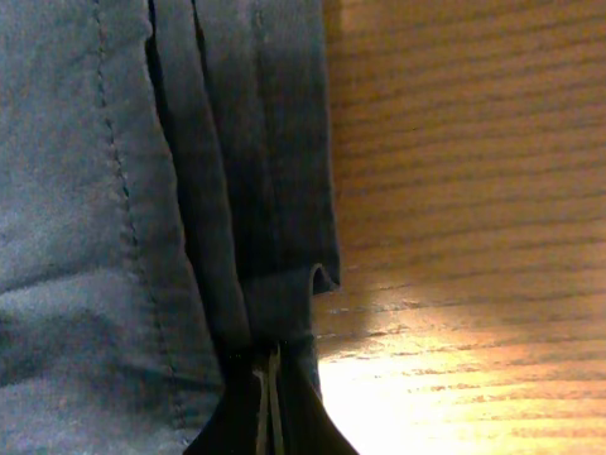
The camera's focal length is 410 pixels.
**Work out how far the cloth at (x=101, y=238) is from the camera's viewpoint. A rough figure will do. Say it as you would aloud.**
Ninety-two millimetres.

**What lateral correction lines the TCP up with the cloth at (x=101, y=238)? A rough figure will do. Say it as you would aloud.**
Left by thirty-seven millimetres.

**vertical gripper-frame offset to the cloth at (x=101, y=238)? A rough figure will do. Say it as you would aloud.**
Up by thirty millimetres.

